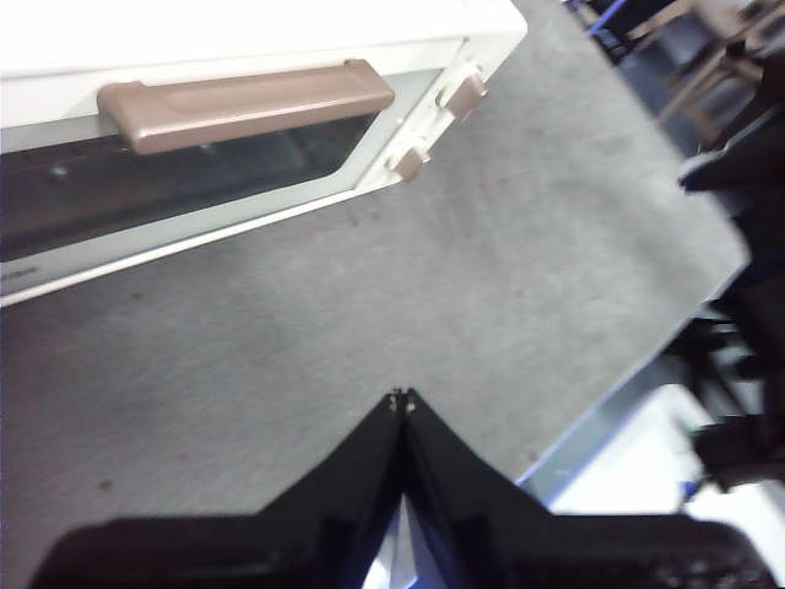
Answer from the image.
Query: What's the fingertip-to-target distance if the target is the oven seen at (233, 111)? Answer in a sentence.
Result: I estimate 6.4 inches.
